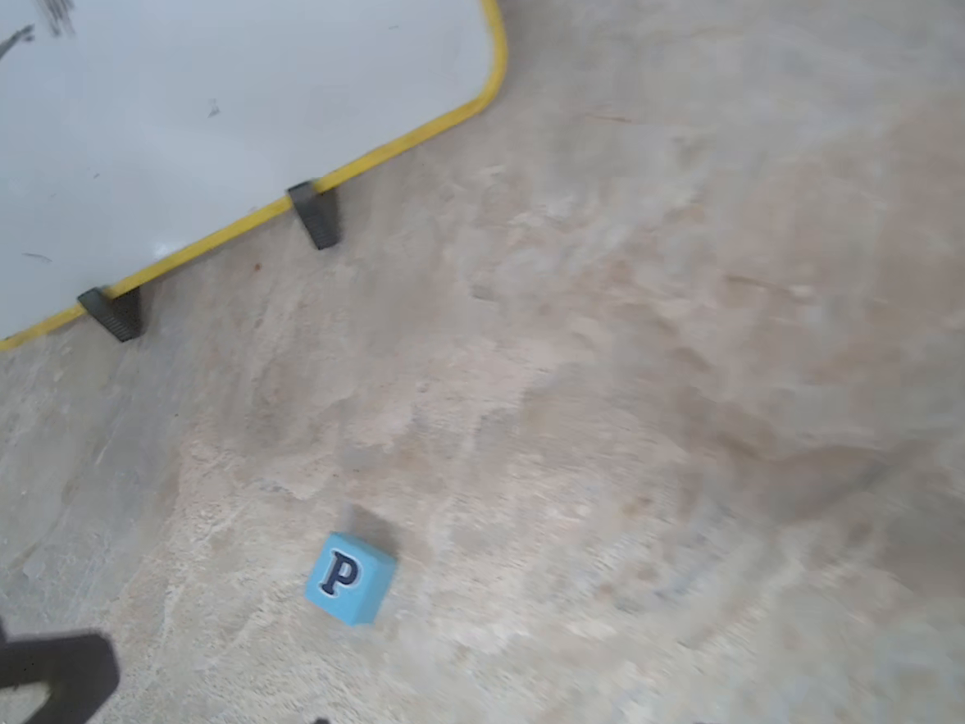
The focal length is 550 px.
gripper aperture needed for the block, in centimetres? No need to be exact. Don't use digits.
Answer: Three centimetres.
